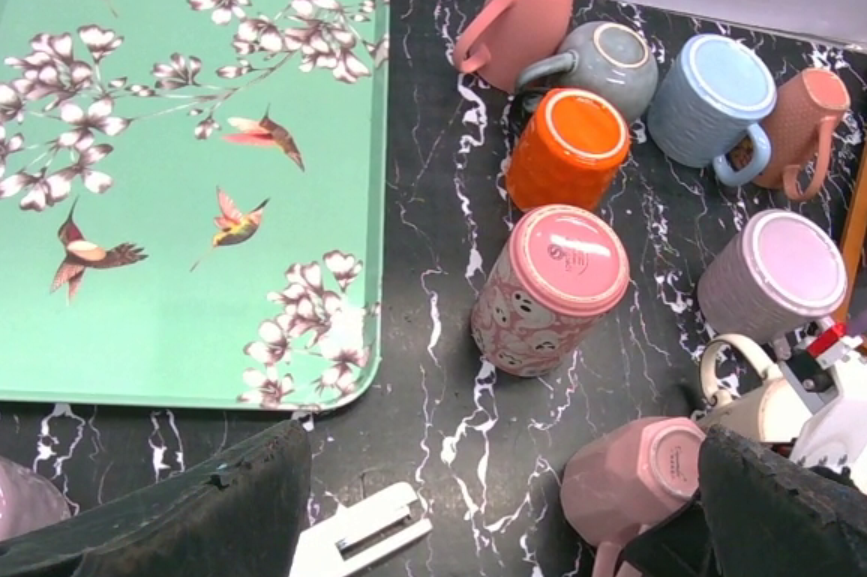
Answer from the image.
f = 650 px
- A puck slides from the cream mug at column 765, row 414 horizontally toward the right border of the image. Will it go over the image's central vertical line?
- no
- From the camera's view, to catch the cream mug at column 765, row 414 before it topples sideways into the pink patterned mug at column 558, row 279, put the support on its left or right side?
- left
